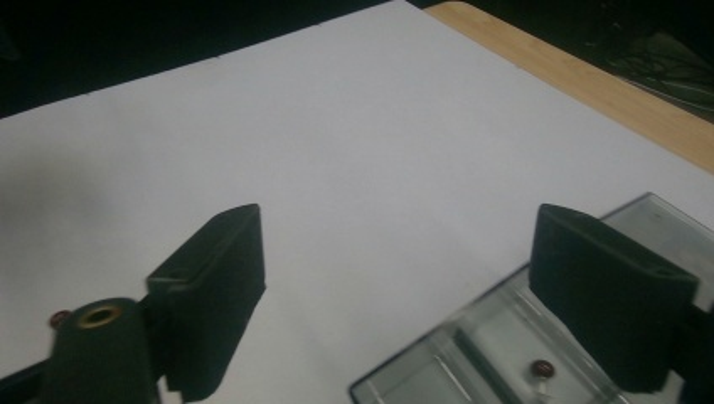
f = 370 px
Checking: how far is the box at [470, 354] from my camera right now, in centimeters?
Close to 19.3 centimeters.
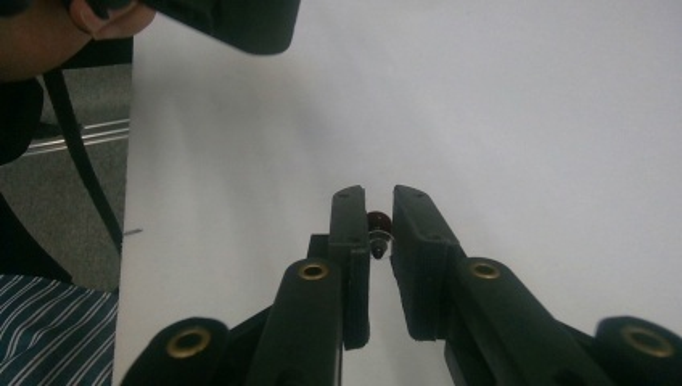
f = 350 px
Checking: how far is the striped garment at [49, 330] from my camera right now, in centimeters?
Close to 20.5 centimeters.
